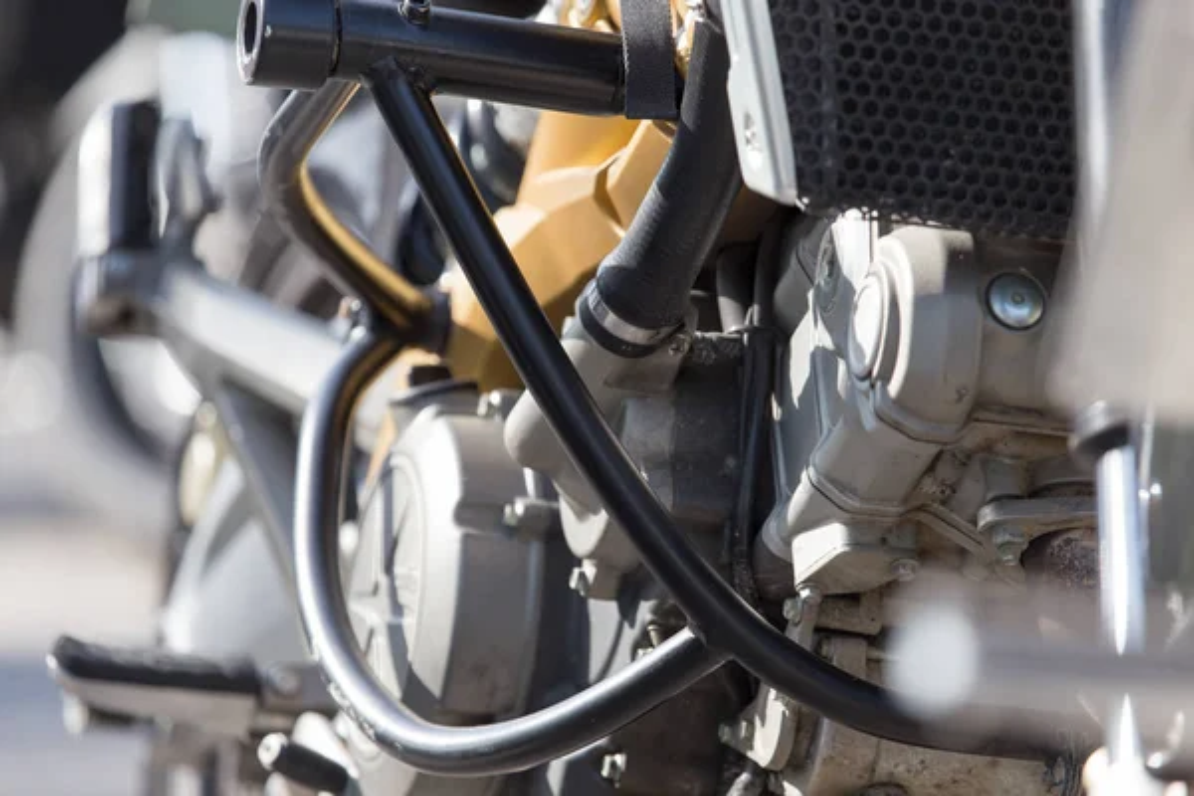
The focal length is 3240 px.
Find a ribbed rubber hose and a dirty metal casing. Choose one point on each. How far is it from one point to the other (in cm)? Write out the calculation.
Ribbed rubber hose: at (681, 201), depth ≈ 156.2 cm
Dirty metal casing: at (912, 410), depth ≈ 149.0 cm
Difference across the image ≈ 14.5 cm
Depth difference = 156.2 − 149.0 = 7.2 cm
Straight-line distance = √(difference across the image² + depth difference²) = √(14.5² + 7.2²) = 16.2 cm
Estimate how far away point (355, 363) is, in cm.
196.1
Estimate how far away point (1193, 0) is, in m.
1.217
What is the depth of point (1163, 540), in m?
1.293
